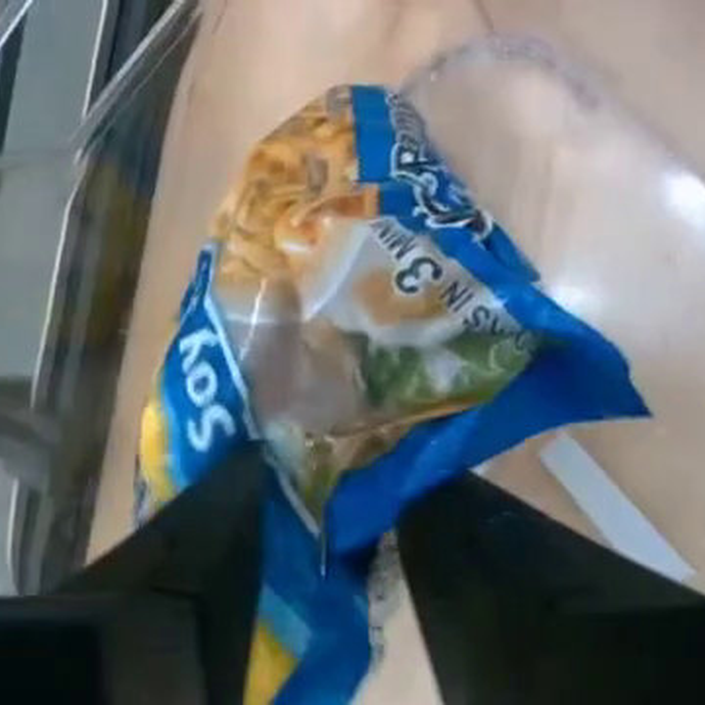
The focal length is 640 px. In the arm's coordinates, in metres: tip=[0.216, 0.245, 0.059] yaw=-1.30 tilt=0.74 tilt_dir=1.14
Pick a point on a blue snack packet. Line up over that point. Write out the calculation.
Blue snack packet: pixel (373, 373)
Spot straight below the gripper: (337, 469)
Error right in the image ≈ 0.015 m
Error up in the image ≈ 0.014 m
Image right, in the arm's axes = (cos(yaw), sin(yaw)) = (cos(-1.30), sin(-1.30)) = (0.267, -0.964)
Image up, in the arm's axes = (-sin(yaw), cos(yaw)) = (0.964, 0.267)
Move = error right × image right + error up × image up = 0.015 × (0.267, -0.964) + 0.014 × (0.964, 0.267) = (0.018, -0.011) m
Goal = tip + move = (0.216, 0.245) + (0.018, -0.011) = (0.234, 0.234) m
Distance to move = √(0.018² + (-0.011)²) = 0.021 m
Lined up already (within 0.02 m)? 0.021 ≥ 0.02, so no
